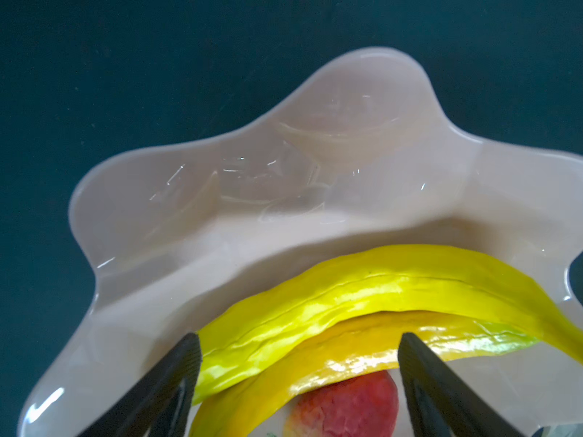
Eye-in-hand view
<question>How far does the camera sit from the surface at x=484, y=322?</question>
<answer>0.124 m</answer>
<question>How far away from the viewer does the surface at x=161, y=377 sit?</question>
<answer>0.075 m</answer>
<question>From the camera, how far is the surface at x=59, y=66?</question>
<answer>0.131 m</answer>
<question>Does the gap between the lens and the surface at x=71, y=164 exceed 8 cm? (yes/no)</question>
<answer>yes</answer>
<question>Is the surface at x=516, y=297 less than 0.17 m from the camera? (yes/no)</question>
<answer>yes</answer>
